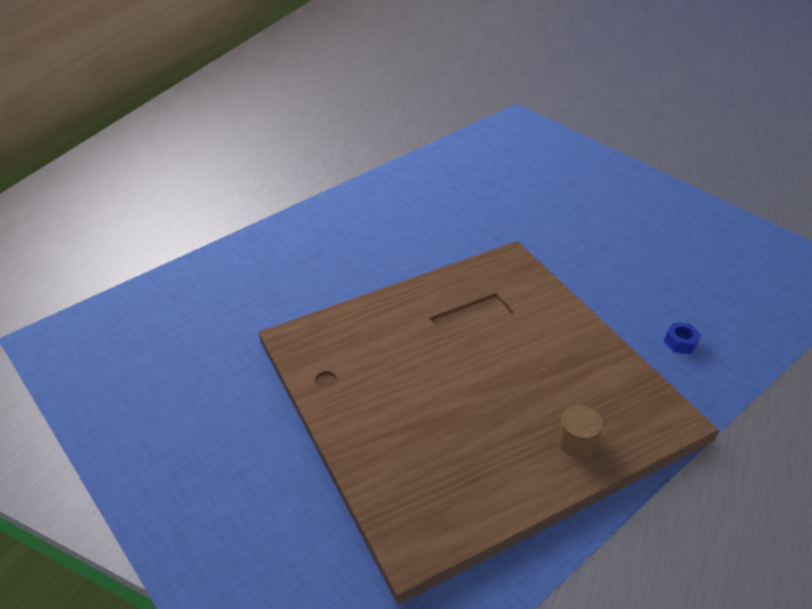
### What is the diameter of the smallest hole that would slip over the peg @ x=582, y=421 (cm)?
~2.3cm

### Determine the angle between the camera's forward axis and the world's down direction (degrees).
~48 deg

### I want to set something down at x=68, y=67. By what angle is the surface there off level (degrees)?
~90 deg

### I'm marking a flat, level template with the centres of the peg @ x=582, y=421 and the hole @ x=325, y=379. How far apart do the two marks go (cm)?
~15.8cm

